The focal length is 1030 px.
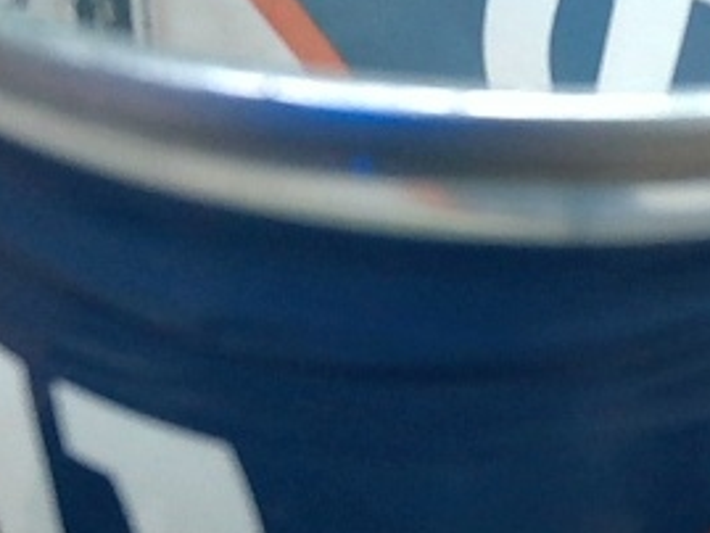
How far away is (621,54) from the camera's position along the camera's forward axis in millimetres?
152

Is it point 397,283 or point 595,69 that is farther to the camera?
point 595,69

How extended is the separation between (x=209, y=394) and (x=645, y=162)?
40mm

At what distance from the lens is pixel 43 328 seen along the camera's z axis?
0.292 feet

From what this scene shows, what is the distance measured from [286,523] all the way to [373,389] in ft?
0.05

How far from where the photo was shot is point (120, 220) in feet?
0.27

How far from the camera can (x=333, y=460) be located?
0.281 ft

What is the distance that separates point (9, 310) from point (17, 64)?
2.3 centimetres

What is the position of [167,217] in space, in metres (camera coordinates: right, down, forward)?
(-0.014, -0.004, 0.080)

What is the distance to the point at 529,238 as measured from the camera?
79mm

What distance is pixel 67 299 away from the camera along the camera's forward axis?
0.09 metres

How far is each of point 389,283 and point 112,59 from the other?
26mm

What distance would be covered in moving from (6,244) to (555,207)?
0.148 feet

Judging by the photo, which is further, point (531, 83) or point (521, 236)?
point (531, 83)

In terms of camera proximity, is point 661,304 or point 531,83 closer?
point 661,304

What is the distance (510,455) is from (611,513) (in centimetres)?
1.4

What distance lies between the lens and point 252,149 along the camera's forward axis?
75 millimetres

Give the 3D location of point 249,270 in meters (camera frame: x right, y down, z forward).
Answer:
(-0.008, 0.000, 0.080)

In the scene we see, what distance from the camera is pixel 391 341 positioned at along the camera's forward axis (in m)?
0.08

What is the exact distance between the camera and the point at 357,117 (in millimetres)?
74

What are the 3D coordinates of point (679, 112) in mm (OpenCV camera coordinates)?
(26, -12, 79)
